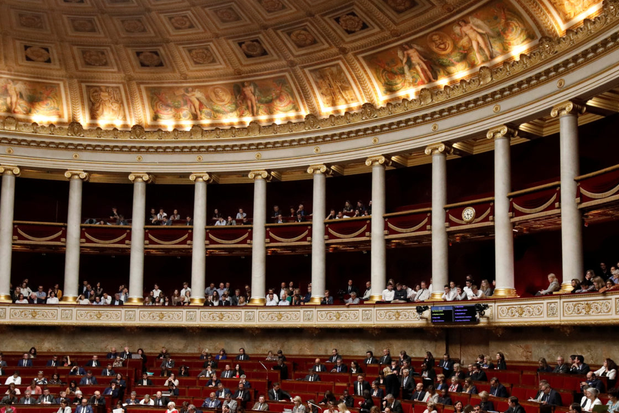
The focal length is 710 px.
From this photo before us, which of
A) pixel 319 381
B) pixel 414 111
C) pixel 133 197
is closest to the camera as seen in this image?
pixel 319 381

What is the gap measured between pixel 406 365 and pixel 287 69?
13569 mm

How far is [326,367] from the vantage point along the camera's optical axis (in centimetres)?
2314

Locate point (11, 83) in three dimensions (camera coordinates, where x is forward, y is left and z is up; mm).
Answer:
(29619, 12047, 4870)

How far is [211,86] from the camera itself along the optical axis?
29631mm

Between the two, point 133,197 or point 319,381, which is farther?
point 133,197

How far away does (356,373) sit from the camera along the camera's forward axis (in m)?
20.6

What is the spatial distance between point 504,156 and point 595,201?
13.1 feet

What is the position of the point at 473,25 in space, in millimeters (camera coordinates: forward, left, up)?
(23336, -5306, 5741)

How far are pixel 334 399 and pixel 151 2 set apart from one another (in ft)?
54.0

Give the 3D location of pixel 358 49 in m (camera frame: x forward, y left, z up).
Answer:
(26.23, -1.78, 5.60)

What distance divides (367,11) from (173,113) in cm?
997

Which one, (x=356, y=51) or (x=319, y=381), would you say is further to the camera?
(x=356, y=51)

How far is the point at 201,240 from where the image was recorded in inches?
1162

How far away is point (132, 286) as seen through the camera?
29186 mm

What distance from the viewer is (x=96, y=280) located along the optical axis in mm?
33153

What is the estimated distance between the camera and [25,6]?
1062 inches

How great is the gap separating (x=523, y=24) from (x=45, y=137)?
1920 cm

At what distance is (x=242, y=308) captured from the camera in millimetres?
27191

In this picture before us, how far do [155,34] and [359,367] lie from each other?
1506 centimetres

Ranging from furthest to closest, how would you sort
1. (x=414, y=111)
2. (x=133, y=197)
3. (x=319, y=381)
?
(x=133, y=197), (x=414, y=111), (x=319, y=381)

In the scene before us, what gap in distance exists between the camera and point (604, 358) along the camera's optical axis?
1663cm
